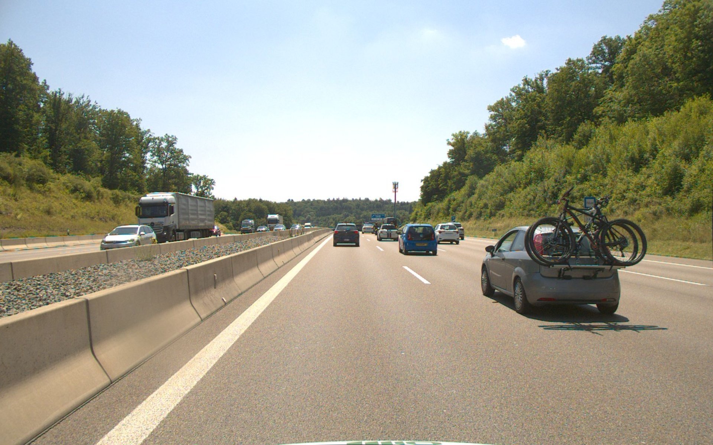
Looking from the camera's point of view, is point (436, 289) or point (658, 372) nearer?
point (658, 372)

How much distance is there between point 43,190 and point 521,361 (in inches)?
3035

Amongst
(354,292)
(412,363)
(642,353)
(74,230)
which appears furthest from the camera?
(74,230)

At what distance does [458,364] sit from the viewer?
6.40 meters

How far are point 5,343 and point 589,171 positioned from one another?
61335mm

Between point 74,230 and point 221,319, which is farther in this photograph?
point 74,230

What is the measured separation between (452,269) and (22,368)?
1623 centimetres

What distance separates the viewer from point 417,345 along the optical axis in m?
7.51

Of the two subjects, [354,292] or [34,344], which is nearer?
[34,344]

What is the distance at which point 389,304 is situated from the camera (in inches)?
436

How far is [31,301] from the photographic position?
6901 mm

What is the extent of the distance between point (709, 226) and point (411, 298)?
2802 cm

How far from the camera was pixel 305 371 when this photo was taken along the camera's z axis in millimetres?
6130

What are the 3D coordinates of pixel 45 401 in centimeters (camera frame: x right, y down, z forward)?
(-234, 129, 443)

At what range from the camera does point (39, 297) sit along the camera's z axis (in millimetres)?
7268

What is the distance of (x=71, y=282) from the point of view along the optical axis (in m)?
8.83

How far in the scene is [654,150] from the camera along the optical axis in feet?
166

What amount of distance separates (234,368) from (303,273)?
37.7ft

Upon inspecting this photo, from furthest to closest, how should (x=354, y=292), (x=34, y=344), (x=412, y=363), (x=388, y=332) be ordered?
(x=354, y=292)
(x=388, y=332)
(x=412, y=363)
(x=34, y=344)

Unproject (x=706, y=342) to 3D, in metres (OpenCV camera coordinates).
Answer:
(4.41, 1.52, 7.70)

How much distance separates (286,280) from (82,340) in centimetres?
1036

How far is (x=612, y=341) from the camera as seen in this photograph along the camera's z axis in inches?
306

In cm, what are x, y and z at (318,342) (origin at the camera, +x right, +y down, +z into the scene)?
(-55, 151, 767)
